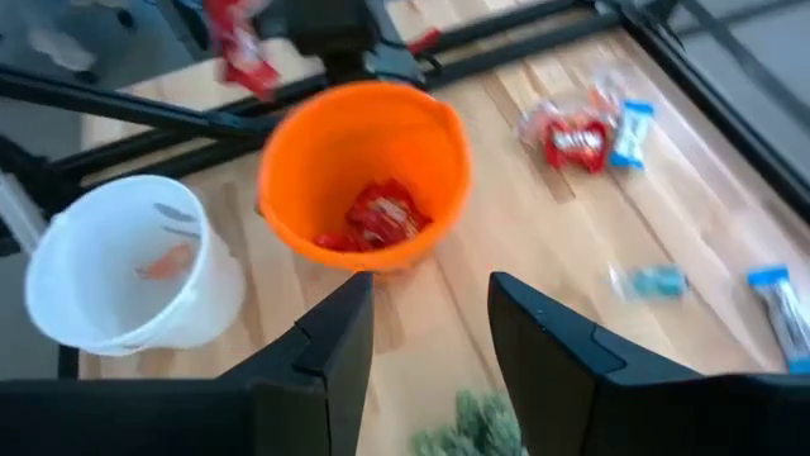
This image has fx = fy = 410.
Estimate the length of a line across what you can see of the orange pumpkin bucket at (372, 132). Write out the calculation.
Physical span ≈ 16.2 cm
Edges: (260, 176), (470, 176)
Span in pixels = 470 − 260 = 210 px
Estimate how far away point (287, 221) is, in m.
0.329
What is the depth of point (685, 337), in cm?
36.5
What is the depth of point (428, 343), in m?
0.385
